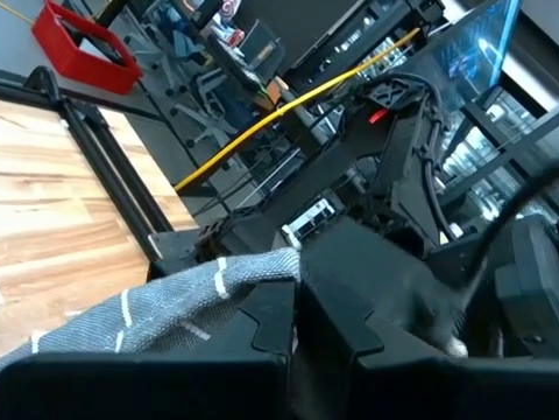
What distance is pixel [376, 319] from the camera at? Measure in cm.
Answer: Approximately 7.1 cm.
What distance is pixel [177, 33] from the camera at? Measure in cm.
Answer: Approximately 337.1 cm.
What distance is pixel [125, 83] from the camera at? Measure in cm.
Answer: Approximately 272.7 cm.
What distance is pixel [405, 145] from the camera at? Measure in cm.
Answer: Approximately 37.3 cm.
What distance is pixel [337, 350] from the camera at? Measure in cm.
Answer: Approximately 6.6 cm.
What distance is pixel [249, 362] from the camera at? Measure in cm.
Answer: Approximately 3.4 cm.
